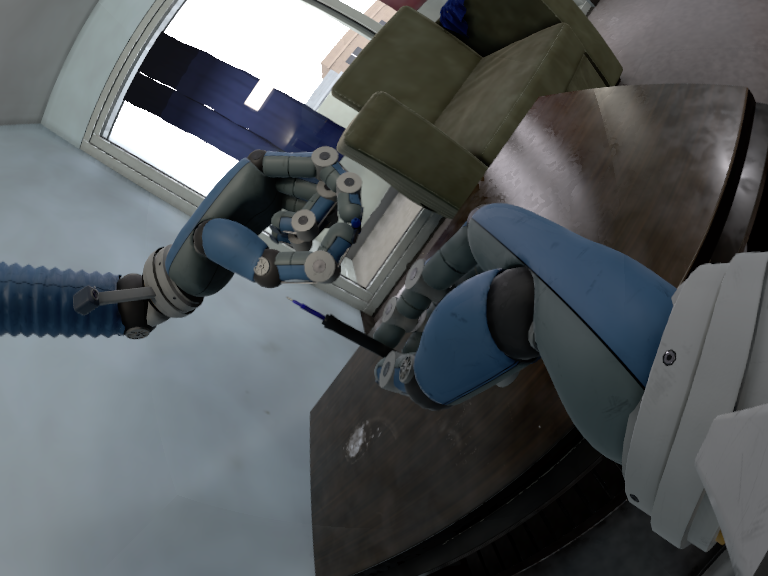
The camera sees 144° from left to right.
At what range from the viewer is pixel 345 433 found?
508 millimetres

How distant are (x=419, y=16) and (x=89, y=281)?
1547 millimetres

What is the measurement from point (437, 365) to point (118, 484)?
1.966ft

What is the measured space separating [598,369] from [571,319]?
18 millimetres

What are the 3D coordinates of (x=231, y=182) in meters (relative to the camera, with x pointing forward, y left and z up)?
(0.268, 0.152, 0.105)

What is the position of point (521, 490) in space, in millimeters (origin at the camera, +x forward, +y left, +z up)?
(220, -127, -187)

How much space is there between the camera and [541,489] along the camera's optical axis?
0.675ft

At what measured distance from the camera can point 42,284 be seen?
177 millimetres

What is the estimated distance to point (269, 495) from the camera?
511 millimetres

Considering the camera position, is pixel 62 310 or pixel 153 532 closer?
pixel 62 310

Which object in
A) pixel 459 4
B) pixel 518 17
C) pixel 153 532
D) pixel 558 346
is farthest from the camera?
pixel 459 4

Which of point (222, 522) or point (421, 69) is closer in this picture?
point (222, 522)

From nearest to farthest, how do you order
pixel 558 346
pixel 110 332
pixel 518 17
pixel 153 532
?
pixel 558 346 → pixel 110 332 → pixel 153 532 → pixel 518 17

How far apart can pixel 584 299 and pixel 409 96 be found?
133.3cm

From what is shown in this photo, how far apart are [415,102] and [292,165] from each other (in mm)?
1111

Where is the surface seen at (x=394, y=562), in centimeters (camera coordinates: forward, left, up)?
(26.6, -1.3, -33.3)

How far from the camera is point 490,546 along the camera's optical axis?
0.43m

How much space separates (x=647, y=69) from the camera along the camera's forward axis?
65.2 centimetres

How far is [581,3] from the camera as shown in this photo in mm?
1114

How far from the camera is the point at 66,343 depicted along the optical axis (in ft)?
1.36

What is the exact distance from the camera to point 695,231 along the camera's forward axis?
16.2 cm

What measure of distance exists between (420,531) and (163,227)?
1.41m

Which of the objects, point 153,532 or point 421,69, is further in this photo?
point 421,69
